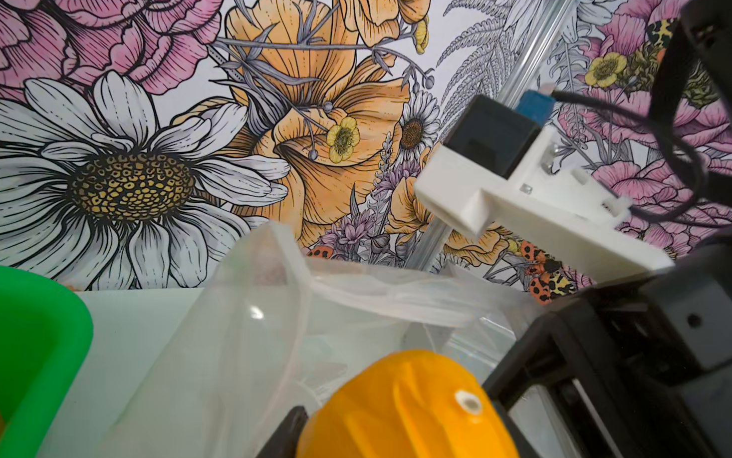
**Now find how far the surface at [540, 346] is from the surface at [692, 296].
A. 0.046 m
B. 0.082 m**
A.

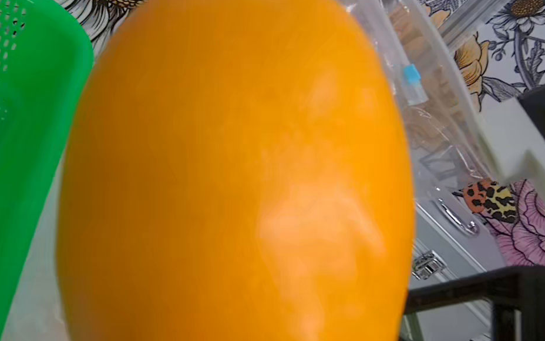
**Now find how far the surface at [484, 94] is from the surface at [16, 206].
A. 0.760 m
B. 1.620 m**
A.

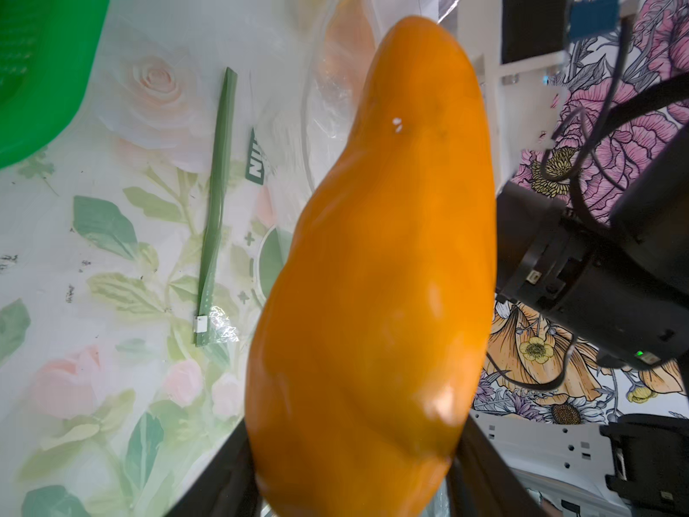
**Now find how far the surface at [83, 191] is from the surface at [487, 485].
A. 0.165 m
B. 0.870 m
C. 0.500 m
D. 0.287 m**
D.

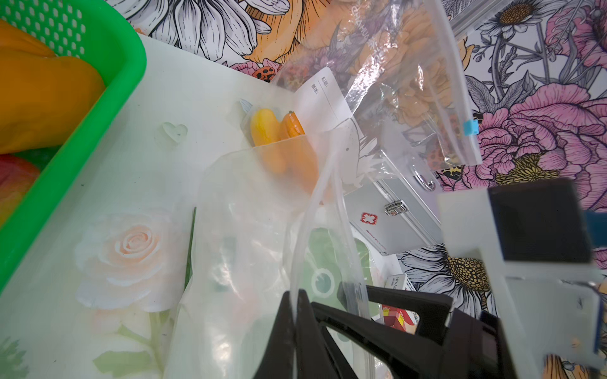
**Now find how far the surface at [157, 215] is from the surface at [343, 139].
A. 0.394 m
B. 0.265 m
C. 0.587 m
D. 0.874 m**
B.

